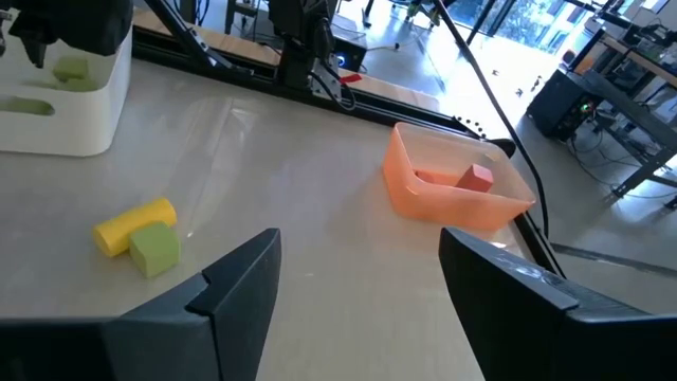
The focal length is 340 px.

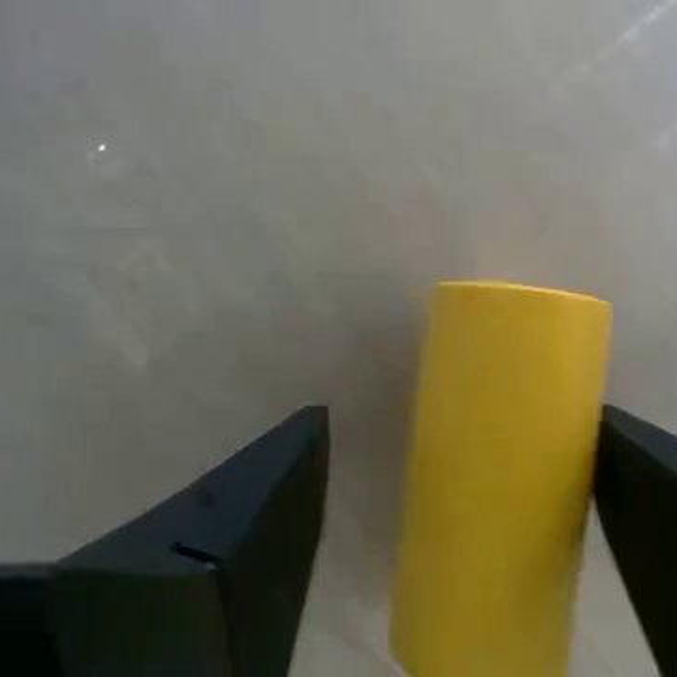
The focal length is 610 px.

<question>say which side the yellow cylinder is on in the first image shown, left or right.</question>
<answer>Left.</answer>
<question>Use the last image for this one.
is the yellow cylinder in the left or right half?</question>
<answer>Right.</answer>
